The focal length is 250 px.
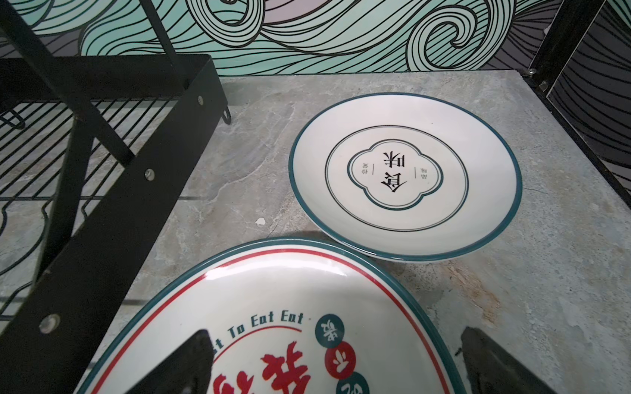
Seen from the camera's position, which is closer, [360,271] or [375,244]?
[360,271]

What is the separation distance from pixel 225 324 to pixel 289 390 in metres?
0.06

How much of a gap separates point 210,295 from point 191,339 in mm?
84

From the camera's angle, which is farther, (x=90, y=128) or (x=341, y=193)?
(x=341, y=193)

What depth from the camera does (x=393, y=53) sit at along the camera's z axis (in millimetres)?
391

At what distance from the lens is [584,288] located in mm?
166

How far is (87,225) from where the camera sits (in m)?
0.16

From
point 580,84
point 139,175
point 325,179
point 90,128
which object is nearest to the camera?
point 90,128

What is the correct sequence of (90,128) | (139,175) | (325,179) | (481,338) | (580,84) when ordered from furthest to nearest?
(580,84) > (325,179) > (139,175) > (90,128) > (481,338)

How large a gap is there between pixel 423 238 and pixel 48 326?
24.0 cm

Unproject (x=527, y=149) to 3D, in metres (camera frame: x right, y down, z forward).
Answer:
(0.227, -0.047, 0.255)

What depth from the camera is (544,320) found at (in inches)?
6.14

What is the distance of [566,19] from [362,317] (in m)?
0.46

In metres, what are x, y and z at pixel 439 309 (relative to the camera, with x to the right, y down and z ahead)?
(0.085, 0.072, 0.166)

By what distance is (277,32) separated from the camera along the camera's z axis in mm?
393

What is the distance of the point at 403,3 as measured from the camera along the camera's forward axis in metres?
0.35

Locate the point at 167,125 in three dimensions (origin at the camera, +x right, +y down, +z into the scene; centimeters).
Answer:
(-12.3, -5.6, 22.1)

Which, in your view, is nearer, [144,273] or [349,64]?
[144,273]

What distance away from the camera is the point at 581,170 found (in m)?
0.23

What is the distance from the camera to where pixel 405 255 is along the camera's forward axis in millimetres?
178

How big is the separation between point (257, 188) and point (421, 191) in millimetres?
154

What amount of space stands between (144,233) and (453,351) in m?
0.23

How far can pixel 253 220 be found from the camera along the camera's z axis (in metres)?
0.22
